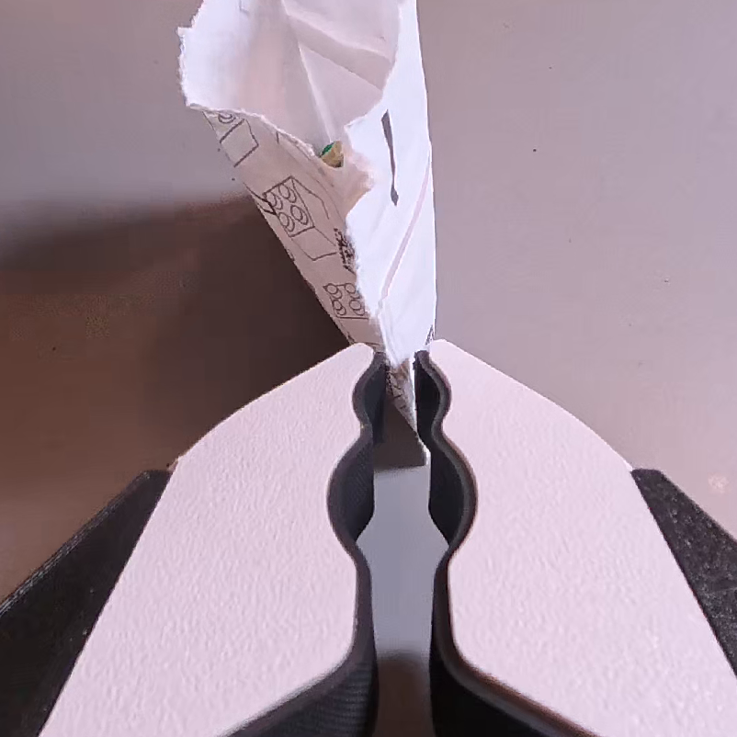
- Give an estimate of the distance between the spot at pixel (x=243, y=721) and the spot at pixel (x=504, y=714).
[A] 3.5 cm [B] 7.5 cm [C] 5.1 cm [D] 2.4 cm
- [D]
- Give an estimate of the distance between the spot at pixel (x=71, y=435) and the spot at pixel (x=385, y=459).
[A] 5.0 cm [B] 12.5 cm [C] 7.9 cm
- [C]
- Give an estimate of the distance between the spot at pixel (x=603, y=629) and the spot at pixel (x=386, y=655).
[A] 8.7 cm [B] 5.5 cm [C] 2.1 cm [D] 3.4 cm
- [A]
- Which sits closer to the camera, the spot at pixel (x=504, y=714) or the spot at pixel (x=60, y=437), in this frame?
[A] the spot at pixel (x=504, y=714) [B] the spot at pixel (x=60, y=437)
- [A]
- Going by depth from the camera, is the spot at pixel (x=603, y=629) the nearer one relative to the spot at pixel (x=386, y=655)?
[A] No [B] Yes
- [B]
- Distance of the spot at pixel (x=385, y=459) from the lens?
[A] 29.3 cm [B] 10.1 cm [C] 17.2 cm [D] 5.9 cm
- [C]
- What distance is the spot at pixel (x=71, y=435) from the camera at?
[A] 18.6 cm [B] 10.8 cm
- [A]
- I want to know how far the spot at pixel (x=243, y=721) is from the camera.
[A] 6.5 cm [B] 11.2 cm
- [A]
